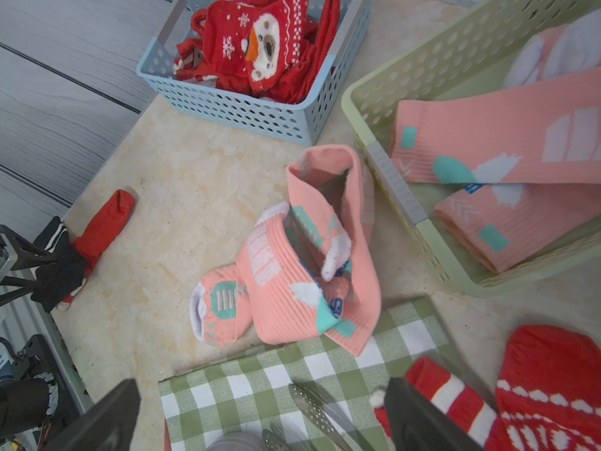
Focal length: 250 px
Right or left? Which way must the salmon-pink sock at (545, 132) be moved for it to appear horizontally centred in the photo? Left.
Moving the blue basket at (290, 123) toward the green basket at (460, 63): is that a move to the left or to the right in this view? Right.
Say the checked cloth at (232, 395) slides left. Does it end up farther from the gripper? Yes.
